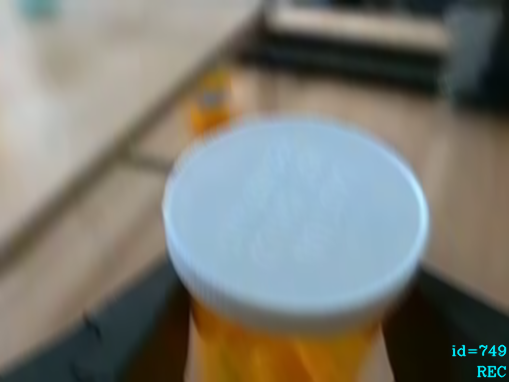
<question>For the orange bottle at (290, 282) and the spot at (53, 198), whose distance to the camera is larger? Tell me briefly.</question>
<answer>The farther one is the spot at (53, 198).</answer>
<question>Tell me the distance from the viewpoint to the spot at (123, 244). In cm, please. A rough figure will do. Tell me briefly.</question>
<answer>That's 36 centimetres.</answer>
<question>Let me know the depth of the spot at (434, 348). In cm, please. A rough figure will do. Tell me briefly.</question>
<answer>It's about 8 centimetres away.</answer>
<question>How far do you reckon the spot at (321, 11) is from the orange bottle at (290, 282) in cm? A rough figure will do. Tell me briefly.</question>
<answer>Around 66 centimetres.</answer>
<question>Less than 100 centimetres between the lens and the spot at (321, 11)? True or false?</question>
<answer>true</answer>
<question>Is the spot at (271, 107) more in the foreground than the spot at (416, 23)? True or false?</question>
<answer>true</answer>
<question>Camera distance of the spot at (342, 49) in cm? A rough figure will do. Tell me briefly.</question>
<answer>Its depth is about 57 centimetres.</answer>
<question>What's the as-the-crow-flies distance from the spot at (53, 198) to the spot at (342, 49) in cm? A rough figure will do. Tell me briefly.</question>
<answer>Looks like 45 centimetres.</answer>
